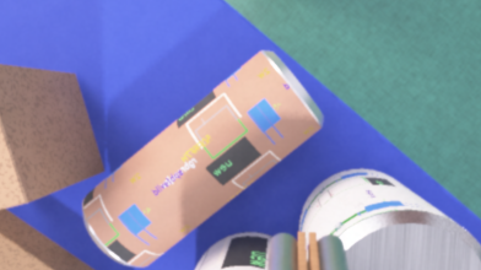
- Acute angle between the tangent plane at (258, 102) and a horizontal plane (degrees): 12
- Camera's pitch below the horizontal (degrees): 83
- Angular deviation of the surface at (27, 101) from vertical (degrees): 0
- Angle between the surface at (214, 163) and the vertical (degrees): 80
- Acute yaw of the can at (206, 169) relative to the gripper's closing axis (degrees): 40
